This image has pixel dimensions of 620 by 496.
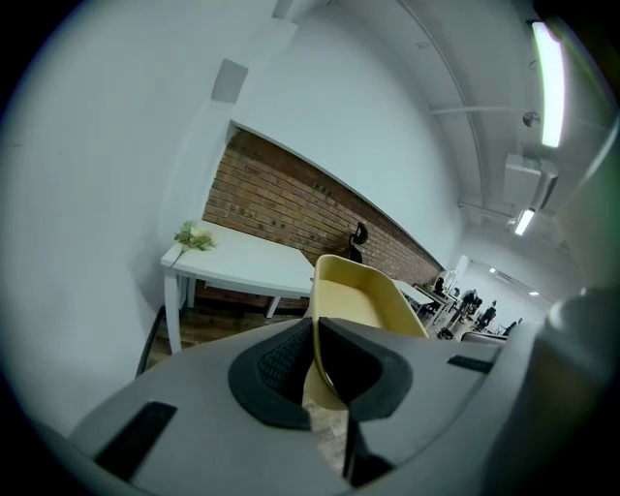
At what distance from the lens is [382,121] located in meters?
0.980

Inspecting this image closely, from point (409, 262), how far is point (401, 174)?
64.43 inches

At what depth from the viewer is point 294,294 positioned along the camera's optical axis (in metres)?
0.710

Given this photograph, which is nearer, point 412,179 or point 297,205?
point 297,205

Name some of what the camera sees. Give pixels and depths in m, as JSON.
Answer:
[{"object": "container", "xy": [364, 300], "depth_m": 0.188}]

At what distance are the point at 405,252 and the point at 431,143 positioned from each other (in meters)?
1.635

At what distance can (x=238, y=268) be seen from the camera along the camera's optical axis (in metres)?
0.587

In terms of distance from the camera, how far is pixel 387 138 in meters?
1.067

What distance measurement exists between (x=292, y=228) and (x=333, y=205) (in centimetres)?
42.9

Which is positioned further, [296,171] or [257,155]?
[296,171]

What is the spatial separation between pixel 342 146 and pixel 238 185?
0.801 meters

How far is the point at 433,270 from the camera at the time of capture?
10.581 ft

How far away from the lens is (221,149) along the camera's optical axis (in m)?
0.735

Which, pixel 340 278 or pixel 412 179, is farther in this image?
pixel 412 179

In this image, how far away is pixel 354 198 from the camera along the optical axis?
52.77 inches

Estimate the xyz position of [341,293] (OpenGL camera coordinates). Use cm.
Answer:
(3.9, -6.1, -18.8)

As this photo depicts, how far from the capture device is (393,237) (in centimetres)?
184.0

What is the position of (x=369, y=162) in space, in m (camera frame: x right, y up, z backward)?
(0.491, 0.727, -1.095)
